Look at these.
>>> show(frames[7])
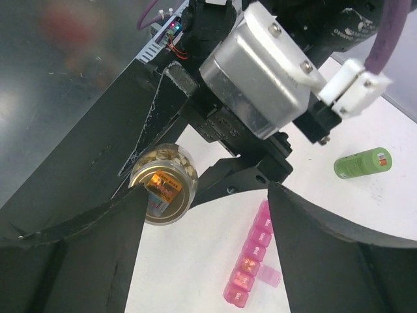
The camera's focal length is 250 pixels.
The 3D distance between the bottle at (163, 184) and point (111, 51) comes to 44 cm.
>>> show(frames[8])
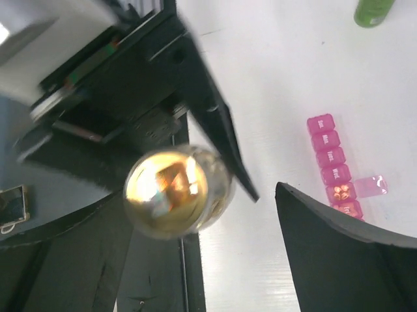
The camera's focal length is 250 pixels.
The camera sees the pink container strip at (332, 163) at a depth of 40 cm.
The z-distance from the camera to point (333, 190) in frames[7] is 58 cm.
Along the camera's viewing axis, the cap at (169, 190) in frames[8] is 10 cm out.
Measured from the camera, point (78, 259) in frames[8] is 8 cm away.
